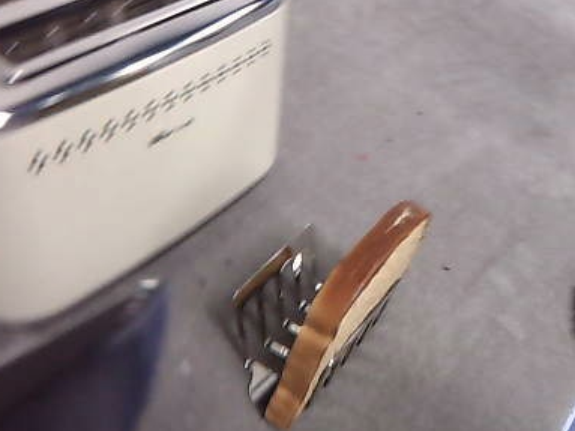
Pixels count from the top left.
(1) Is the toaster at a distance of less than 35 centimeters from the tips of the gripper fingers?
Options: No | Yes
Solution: Yes
